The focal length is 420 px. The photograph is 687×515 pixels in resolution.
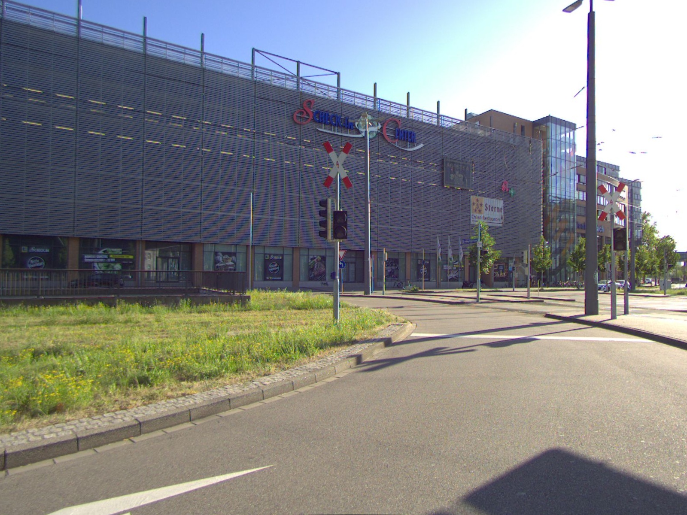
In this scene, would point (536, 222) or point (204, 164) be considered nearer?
point (204, 164)

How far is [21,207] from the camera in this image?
36.4 meters

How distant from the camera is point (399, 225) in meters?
55.4

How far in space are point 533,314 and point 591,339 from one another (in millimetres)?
6524

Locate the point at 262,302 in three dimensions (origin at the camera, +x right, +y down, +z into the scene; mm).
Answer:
(-3450, 1884, 18327)

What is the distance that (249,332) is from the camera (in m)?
9.56

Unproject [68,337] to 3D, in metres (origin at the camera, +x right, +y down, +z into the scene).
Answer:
(-5.64, 1.57, 8.84)

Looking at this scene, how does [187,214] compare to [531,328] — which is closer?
[531,328]

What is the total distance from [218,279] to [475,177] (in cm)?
4937

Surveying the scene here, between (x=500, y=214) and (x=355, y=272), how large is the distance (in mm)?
25864

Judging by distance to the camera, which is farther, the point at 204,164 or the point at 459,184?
the point at 459,184

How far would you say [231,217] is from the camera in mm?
44835

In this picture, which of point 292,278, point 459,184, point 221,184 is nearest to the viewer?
point 221,184

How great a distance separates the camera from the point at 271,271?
47498mm

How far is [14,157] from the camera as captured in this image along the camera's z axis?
36237mm

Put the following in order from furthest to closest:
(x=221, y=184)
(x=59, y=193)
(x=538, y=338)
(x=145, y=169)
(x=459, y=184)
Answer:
(x=459, y=184) > (x=221, y=184) > (x=145, y=169) > (x=59, y=193) > (x=538, y=338)

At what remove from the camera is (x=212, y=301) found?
17.5 metres

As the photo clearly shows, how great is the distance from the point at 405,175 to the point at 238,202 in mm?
22557

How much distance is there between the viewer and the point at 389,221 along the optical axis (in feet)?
179

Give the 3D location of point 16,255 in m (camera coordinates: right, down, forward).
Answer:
(-27.93, -0.19, 36.96)

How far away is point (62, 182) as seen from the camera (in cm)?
3801

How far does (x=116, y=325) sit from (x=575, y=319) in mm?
14316

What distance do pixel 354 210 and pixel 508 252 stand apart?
2795 cm
